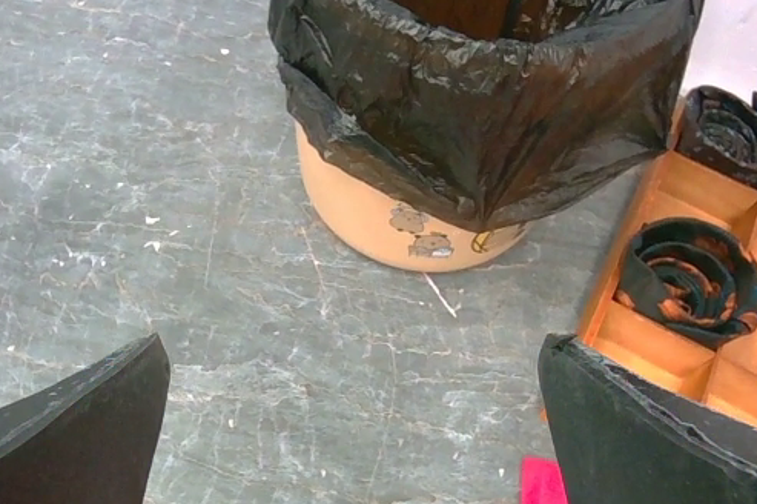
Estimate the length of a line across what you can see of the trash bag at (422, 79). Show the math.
Real size ≈ 22.8 cm
Edge pixels: (281, 79), (682, 79)
Size in the image = 682 - 281 = 401 px
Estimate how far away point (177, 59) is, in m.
0.627
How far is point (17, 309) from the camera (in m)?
0.487
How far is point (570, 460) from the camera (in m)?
0.131
